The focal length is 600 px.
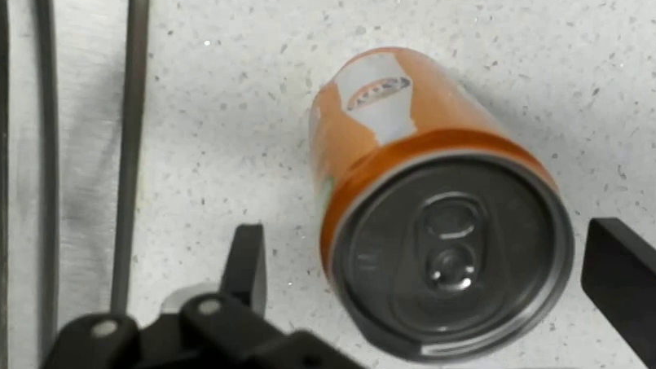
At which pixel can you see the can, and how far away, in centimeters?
(451,248), 13.2 centimeters

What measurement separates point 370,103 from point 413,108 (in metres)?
0.02

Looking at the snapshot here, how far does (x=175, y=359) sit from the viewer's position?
112 mm

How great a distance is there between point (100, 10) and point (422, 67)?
0.369 ft

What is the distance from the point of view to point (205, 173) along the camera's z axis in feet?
0.77

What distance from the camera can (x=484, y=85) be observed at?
0.22 meters

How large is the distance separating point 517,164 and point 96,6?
0.15 m

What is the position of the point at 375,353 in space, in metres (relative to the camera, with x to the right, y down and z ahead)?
(0.021, 0.076, 0.270)

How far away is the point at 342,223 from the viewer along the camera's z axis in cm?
12.9

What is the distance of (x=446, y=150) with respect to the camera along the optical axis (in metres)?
0.12

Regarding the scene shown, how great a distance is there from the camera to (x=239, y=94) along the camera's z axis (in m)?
0.22

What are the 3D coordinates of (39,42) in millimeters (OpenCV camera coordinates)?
(-103, -51, 210)

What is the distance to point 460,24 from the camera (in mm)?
215

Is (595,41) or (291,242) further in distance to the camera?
(291,242)

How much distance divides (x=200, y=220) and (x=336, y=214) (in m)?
0.12

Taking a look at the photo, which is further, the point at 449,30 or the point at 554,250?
the point at 449,30

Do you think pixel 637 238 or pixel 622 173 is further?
pixel 622 173

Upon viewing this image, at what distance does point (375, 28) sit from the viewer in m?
0.21
